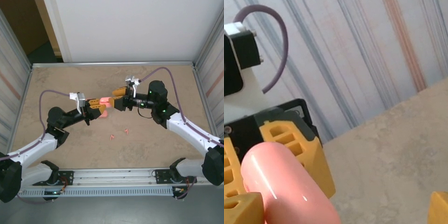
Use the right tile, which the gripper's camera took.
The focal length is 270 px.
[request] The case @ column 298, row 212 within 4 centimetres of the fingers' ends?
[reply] Yes.
